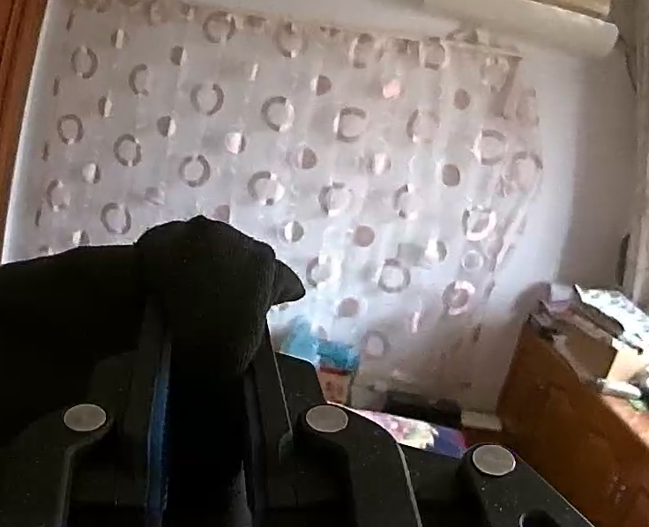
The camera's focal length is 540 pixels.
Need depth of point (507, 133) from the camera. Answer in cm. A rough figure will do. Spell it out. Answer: two hundred twenty-five centimetres
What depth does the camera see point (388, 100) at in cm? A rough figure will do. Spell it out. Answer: two hundred twenty-three centimetres
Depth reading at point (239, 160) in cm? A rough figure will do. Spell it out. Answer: two hundred twenty-seven centimetres
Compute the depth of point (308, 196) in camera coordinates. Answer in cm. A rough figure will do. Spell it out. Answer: two hundred thirty centimetres
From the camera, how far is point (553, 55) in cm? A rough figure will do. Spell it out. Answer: two hundred twenty-one centimetres
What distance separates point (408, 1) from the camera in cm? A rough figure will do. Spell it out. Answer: two hundred seventeen centimetres
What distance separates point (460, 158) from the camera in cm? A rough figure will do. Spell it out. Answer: two hundred twenty-seven centimetres
